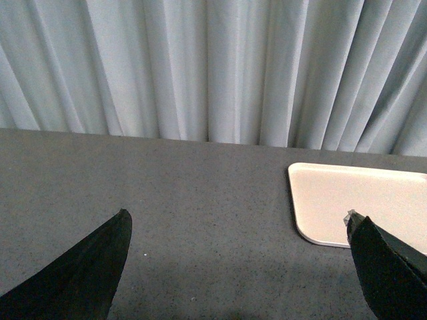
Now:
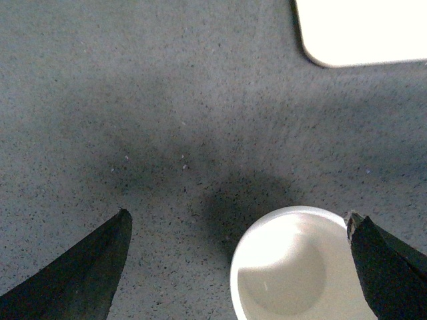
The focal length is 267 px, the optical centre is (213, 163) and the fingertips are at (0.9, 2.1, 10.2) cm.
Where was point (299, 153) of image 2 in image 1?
[291, 306]
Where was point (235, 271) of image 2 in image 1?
out of view
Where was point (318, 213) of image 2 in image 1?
out of view
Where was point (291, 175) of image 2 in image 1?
out of view
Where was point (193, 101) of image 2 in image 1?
[210, 249]
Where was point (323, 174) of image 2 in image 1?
out of view
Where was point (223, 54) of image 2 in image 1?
[238, 221]
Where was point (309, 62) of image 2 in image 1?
[301, 238]
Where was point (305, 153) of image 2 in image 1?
[297, 307]
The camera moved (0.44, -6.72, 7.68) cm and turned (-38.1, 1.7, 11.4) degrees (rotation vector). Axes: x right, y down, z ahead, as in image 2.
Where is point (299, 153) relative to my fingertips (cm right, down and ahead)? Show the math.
Same point in image 1: (291, 306)
Lens distortion: small
With the camera's turn undone = (291, 306) rotated by (38.1, -1.7, -11.4) degrees = (283, 102)
Parallax in y = 102 - 153 = -51 px
Pixels from centre = 102 - 163 = -61 px
Depth = (focal length * move down - pixels from centre * move ahead) / parallax = (267 * (-6.72) - (-61) * 7.68) / (-51) = (-1794.24 - (-468.48)) / (-51) = -1325.76 / (-51) = 26.0 cm
Right of the camera = (x - centre x) * depth / focal length = (299 - 213) * 26.0 / 267 = 8.4 cm
Down from the camera = (y - centre y) * depth / focal length = (153 - 163) * 26.0 / 267 = -1.0 cm
Offset = (right, down, depth) - fingertips = (8.4, -1.0, 26.0) - (0.9, 2.1, 10.2) = (7.5, -3.1, 15.8) cm
Is that point where the fingertips would close? no
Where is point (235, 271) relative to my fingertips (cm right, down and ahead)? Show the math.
Same point in image 1: out of view, so can't triangulate
Depth ≈ 16.4 cm
Right of the camera = (x - centre x) * depth / focal length = (235 - 213) * 16.4 / 267 = 1.4 cm
Down from the camera = (y - centre y) * depth / focal length = (271 - 163) * 16.4 / 267 = 6.6 cm
Offset = (right, down, depth) - fingertips = (1.4, 6.6, 16.4) - (0.9, 2.1, 10.2) = (0.5, 4.5, 6.2) cm
Is that point where the fingertips would close? no
